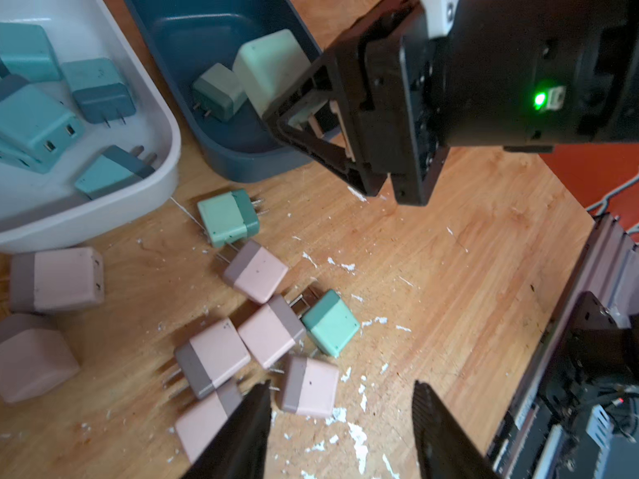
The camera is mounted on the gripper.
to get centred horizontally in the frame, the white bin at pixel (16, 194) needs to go right.
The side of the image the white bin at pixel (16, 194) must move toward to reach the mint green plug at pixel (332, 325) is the right.
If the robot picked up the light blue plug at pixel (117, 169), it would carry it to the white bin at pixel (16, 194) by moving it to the left in the frame.
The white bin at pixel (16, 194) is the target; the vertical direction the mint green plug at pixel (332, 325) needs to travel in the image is up.
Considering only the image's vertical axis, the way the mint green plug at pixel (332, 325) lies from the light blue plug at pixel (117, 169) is down.
